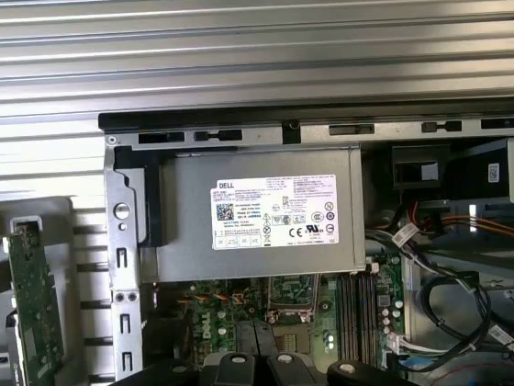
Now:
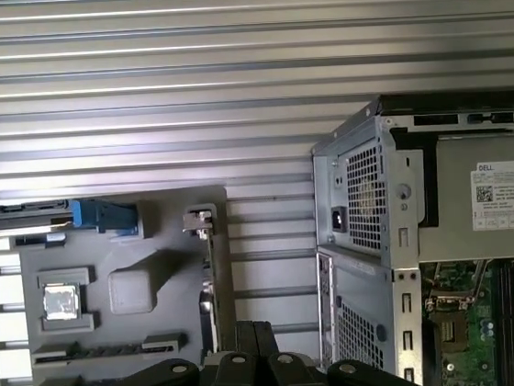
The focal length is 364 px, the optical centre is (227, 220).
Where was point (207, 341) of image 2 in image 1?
[14, 354]
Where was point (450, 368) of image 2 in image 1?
hidden
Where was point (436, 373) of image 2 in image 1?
out of view
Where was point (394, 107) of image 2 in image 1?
[115, 125]
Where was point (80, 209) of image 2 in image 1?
out of view
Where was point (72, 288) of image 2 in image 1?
out of view
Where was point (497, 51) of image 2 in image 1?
[342, 62]
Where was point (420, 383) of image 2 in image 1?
out of view
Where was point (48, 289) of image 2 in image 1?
out of view
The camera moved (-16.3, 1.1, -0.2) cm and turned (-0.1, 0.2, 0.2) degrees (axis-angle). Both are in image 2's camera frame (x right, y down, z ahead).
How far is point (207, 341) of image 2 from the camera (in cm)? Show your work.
Match in image 1: (14, 354)
Lens distortion: small
With the camera's turn undone = (14, 354) rotated by (0.1, -0.2, -0.2) degrees = (13, 354)
Disparity in x = 13 - 207 = -194 px
Pixels from centre = 13 - 227 = -214 px
Depth = (focal length · move right - pixels from centre · move ahead) / disparity = (364 · (-16.3) - (-214) · (-0.2)) / (-194) = (-5933.2 - 42.8) / (-194) = -5976 / (-194) = 30.8 cm
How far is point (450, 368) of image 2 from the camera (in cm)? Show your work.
Match in image 1: hidden, so can't triangulate
Estimated depth ≈ 37.2 cm
